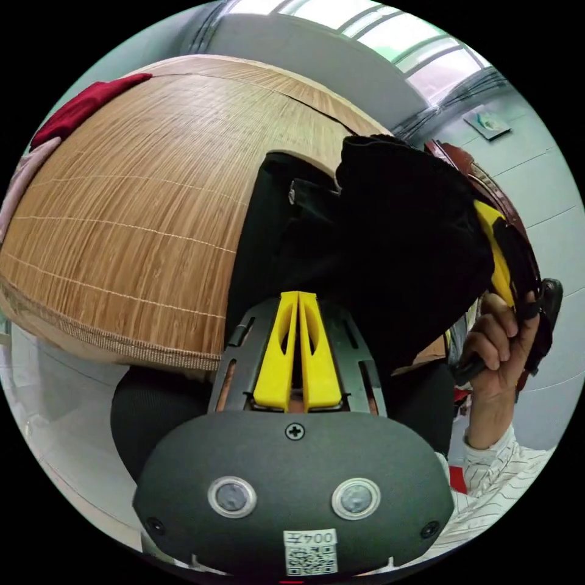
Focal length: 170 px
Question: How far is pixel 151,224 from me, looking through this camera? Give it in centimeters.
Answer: Roughly 15.4 centimeters.

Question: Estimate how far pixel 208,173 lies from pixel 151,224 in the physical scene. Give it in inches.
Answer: My estimate is 4.7 inches.

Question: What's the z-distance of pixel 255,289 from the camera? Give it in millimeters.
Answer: Looks like 197 millimeters.

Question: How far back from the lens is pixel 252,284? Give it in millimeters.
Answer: I'd say 197 millimeters.

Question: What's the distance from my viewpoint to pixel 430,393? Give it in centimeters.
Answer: It's roughly 42.5 centimeters from the lens.

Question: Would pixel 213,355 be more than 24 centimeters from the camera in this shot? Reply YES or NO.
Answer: NO

